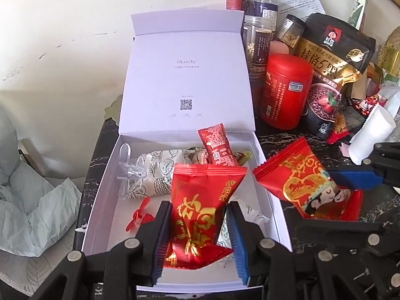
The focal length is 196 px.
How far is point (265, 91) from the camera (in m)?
0.38
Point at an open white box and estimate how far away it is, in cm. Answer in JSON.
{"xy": [275, 205], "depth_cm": 22.3}
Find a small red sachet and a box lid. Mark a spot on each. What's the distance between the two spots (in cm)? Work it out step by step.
Small red sachet: pixel (217, 144), depth: about 27.0 cm
Box lid: pixel (187, 77), depth: about 32.2 cm
Difference in the image plane: about 12.8 cm
Depth difference = 32.2 - 27.0 = 5.2 cm
Total distance = sqrt(difference in the image plane^2 + depth difference^2) = sqrt(12.8^2 + 5.2^2) = 13.8 cm
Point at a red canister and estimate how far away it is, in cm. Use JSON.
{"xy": [287, 90], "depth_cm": 34.0}
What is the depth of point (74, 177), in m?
0.71
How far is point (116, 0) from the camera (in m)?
0.34
